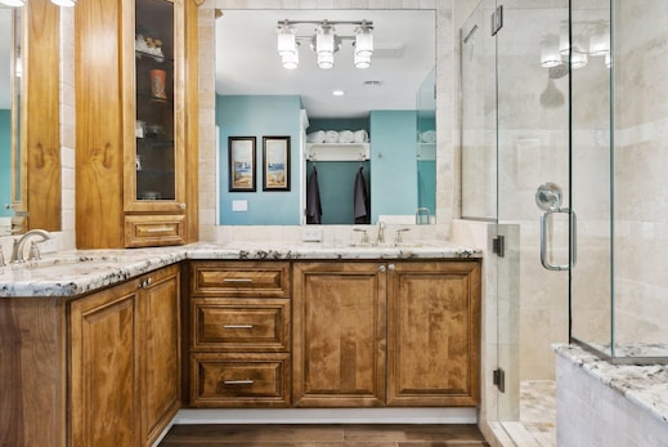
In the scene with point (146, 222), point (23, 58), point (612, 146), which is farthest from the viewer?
point (146, 222)

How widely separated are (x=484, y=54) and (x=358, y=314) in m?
1.60

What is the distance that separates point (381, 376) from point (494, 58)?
1.78m

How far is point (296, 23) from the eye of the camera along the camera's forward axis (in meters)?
2.82

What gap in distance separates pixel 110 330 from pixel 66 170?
117 centimetres

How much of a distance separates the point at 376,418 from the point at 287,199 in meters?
1.40

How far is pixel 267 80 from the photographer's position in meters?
2.88

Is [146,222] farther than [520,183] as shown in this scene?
Yes

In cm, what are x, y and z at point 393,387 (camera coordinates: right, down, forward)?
(31, 85, 232)

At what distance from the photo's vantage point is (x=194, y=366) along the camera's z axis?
233cm

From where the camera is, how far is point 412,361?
2.33m

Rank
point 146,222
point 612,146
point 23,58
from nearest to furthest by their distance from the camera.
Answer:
point 612,146 < point 23,58 < point 146,222

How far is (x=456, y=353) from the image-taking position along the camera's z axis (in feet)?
7.62

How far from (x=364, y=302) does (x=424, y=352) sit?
405 mm

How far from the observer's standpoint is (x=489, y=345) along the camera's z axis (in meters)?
2.24

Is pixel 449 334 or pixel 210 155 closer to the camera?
pixel 449 334

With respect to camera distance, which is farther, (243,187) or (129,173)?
(243,187)

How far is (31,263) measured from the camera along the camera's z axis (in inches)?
71.9

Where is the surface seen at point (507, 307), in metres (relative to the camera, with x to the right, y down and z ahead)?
(0.86, 0.41, 2.19)

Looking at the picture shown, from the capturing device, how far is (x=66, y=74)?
2.33 metres

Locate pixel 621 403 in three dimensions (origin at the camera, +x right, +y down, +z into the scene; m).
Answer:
(0.66, 0.41, 1.01)

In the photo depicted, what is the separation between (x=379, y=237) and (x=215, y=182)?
1.12 meters

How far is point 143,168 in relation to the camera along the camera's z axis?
2.53 meters
